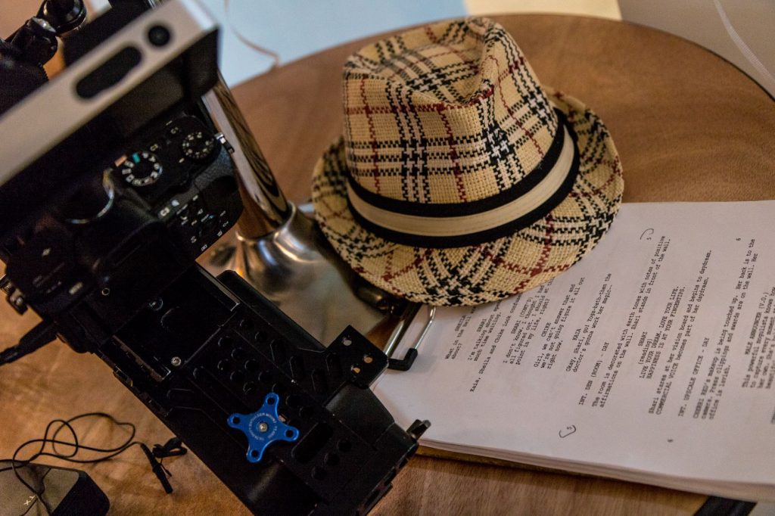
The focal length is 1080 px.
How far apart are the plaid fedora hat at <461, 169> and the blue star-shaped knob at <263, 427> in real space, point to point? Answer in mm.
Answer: About 256 millimeters
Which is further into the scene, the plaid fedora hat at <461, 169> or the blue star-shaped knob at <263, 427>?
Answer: The plaid fedora hat
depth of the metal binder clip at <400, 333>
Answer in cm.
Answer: About 85.7 centimeters
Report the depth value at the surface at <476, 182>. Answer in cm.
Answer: About 82.7 centimeters
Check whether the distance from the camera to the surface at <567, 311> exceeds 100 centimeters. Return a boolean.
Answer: False
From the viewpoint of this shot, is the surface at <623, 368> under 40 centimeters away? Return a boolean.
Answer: False
